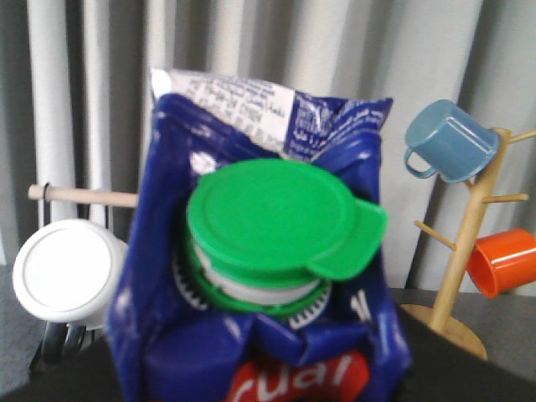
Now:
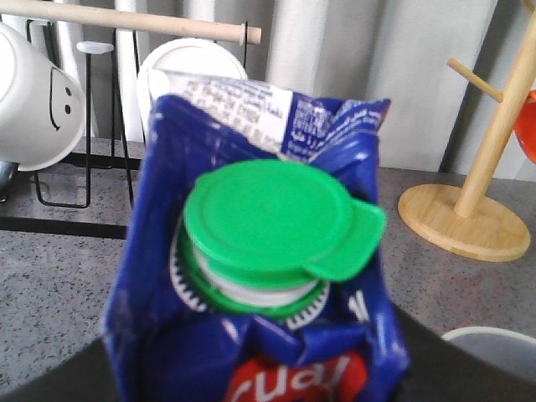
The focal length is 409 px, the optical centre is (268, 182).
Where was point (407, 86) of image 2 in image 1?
hidden
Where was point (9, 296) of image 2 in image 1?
out of view
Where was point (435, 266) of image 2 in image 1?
hidden
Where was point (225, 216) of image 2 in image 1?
moved
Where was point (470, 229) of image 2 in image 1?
hidden
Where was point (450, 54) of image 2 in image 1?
[408, 200]
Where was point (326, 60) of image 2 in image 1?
hidden
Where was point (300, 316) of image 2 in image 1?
moved
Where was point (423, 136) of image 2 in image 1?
[391, 260]
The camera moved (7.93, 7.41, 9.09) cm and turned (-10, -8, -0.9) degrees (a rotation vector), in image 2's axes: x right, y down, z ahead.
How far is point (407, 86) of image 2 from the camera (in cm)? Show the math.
In image 1: hidden, so can't triangulate
Estimated depth ≈ 50.2 cm
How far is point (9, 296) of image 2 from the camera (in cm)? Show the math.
In image 1: out of view, so can't triangulate
Estimated depth ≈ 29.3 cm
